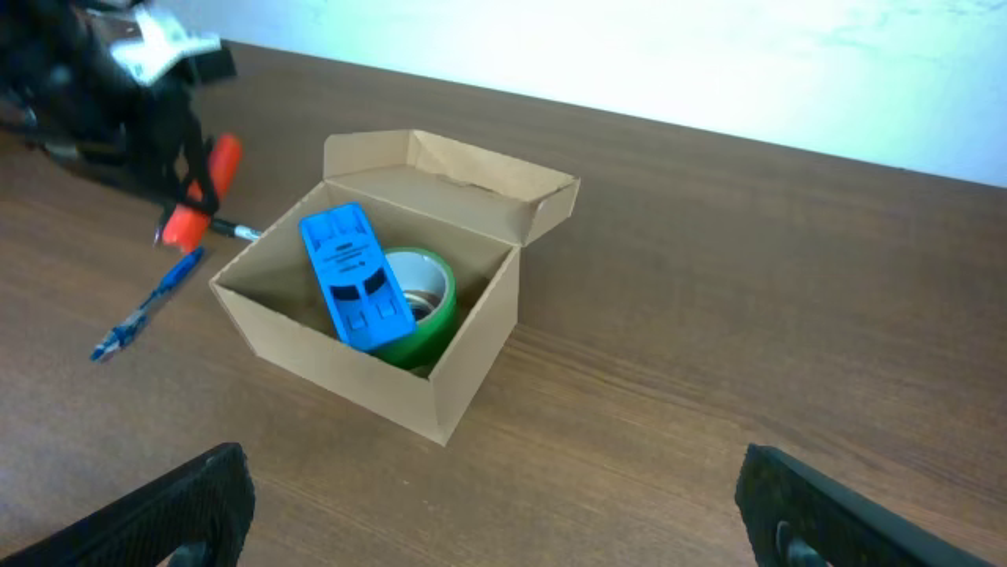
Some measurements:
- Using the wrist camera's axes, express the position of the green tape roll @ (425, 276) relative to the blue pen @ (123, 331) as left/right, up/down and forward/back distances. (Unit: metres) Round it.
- 0.28 metres to the right / 0.05 metres up / 0.03 metres back
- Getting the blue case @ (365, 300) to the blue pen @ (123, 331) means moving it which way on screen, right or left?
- Left
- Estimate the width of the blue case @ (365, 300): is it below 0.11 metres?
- Yes
